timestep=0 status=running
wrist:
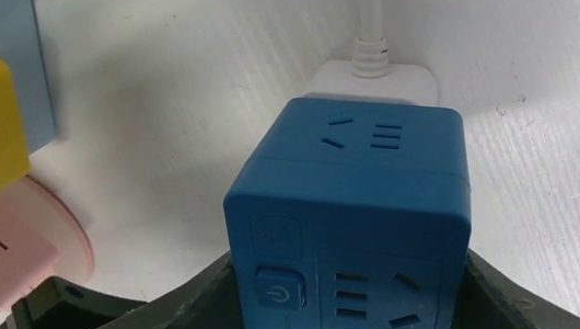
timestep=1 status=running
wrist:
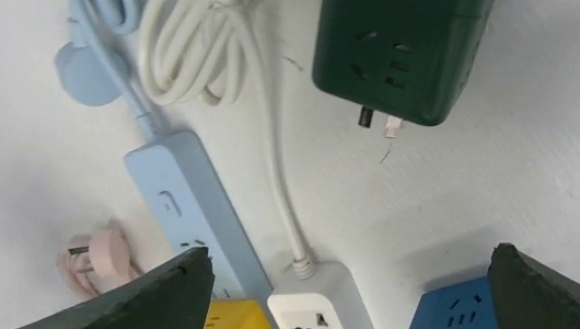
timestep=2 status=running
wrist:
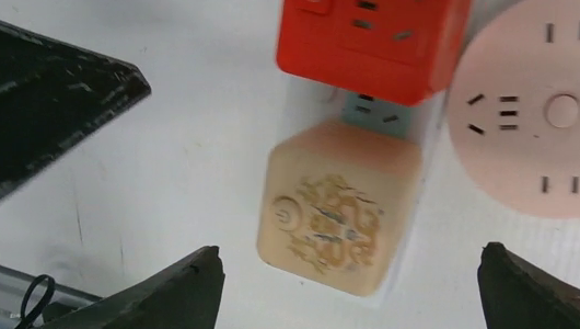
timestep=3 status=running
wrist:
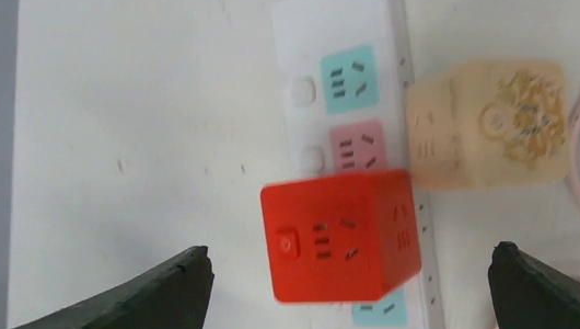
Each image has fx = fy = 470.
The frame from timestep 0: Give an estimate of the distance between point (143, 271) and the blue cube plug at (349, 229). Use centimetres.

I get 22.8 cm.

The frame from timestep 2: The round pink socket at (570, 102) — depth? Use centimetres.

Around 18.7 cm.

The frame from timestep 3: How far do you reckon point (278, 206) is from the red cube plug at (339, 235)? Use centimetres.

I get 3.5 cm.

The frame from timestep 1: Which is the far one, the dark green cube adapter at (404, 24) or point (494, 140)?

Point (494, 140), it's more distant.

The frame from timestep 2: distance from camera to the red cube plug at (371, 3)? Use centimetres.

Estimated at 16.0 cm.

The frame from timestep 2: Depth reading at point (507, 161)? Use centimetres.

20.6 cm, roughly.

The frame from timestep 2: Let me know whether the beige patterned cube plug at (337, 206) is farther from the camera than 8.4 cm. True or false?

true

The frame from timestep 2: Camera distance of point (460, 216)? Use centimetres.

25.0 cm from the camera.

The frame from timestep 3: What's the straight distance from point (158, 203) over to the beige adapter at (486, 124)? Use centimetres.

roughly 29.0 cm

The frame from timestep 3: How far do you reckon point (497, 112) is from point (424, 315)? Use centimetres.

That's roughly 12.1 cm.

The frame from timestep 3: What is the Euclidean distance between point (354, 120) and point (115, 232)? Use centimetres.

Looks like 26.4 cm.

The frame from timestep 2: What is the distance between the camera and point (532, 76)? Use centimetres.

19.3 cm from the camera.

